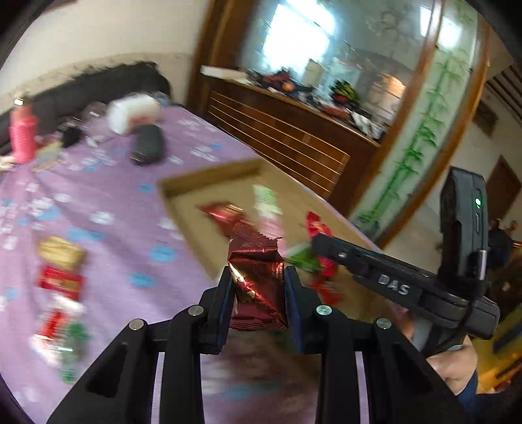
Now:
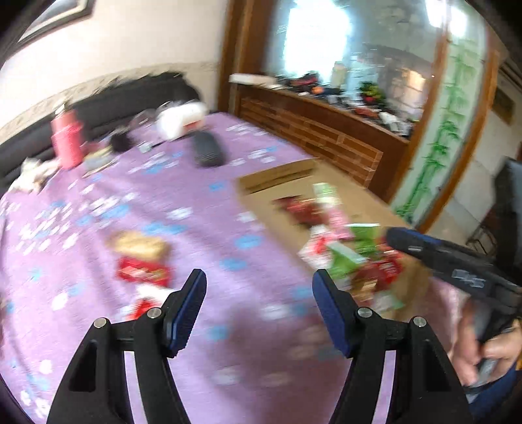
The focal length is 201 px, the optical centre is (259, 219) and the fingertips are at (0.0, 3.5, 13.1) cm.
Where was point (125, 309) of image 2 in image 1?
[41, 320]
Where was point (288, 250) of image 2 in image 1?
[205, 267]
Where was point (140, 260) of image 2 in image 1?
[59, 267]
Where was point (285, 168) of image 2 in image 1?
[223, 168]
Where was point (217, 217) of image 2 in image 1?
[139, 223]
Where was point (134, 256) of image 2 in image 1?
[54, 263]
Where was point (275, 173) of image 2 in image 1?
[211, 174]
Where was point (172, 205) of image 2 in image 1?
[100, 208]
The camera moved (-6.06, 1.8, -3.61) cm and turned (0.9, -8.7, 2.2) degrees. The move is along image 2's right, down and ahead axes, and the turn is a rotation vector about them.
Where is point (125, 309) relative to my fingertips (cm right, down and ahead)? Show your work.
In image 1: (41, 320)
Lens distortion: too large to triangulate
Depth ≈ 16.4 cm
Right of the camera ≈ -14.5 cm
Down from the camera ≈ 9.7 cm
Offset = (right, down, depth) - fingertips = (-14.5, 9.7, 16.4) - (0.0, 3.5, 13.1) = (-14.5, 6.2, 3.3) cm
Between the fingers? no
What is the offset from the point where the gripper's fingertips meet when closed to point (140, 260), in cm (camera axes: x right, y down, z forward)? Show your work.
In image 1: (59, 267)
Lens distortion: too large to triangulate
Depth ≈ 19.8 cm
Right of the camera ≈ -13.6 cm
Down from the camera ≈ 4.7 cm
Offset = (right, down, depth) - fingertips = (-13.6, 4.7, 19.8) - (0.0, 3.5, 13.1) = (-13.6, 1.2, 6.7) cm
Between the fingers? no
